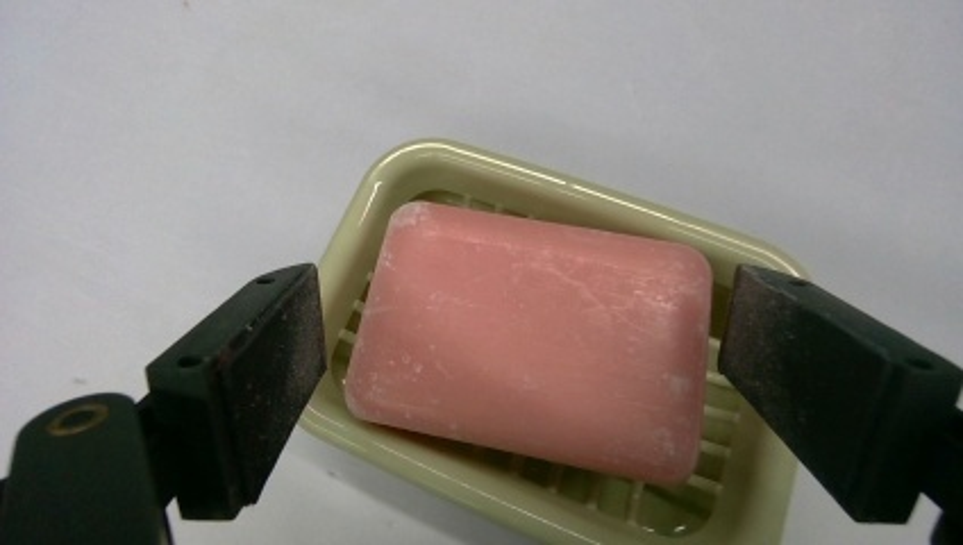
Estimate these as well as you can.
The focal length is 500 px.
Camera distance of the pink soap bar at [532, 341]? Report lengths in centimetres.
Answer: 10.6 centimetres.
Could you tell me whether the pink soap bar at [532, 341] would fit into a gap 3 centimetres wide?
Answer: Nope.
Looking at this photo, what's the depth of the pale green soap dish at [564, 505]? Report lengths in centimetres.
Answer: 11.0 centimetres.
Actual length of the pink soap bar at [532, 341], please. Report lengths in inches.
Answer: 3.0 inches.
